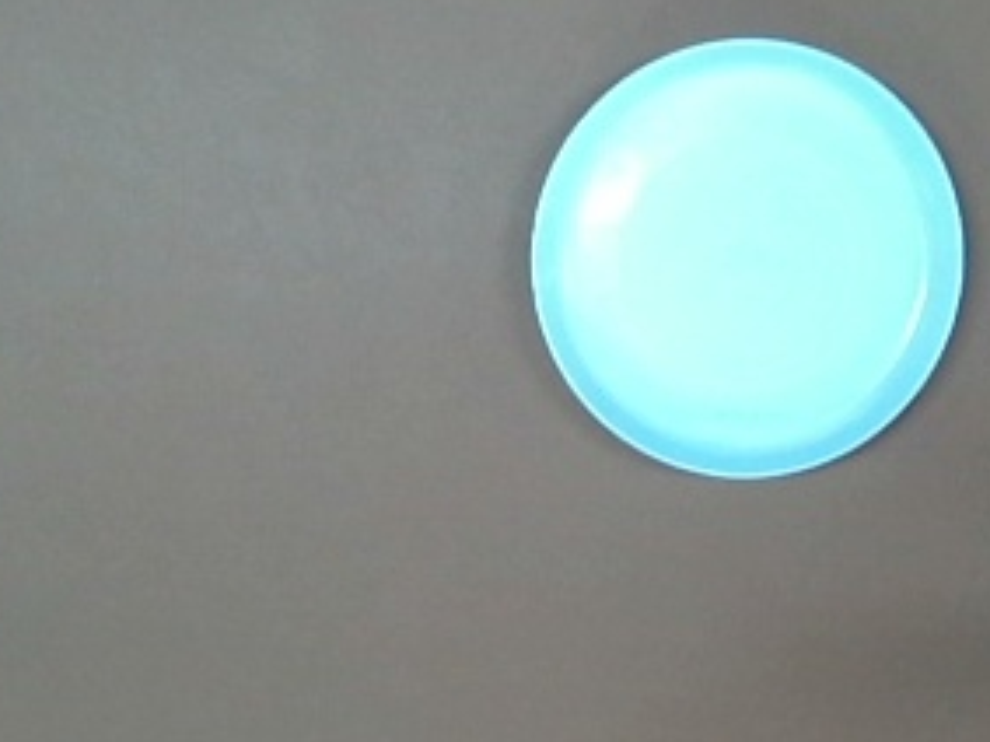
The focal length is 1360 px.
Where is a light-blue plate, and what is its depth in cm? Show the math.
Position in the image: (750, 225)
Edges: (746, 40), (746, 477)
Size in pixels = 477 - 40 = 437 px
Real size: about 18.6 cm
Distance = focal length * real size / size in pixels = 1360 * 18.6 / 437 = 57.9 cm
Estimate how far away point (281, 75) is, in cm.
59.4
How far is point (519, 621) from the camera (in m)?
0.637
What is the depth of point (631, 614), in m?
0.634
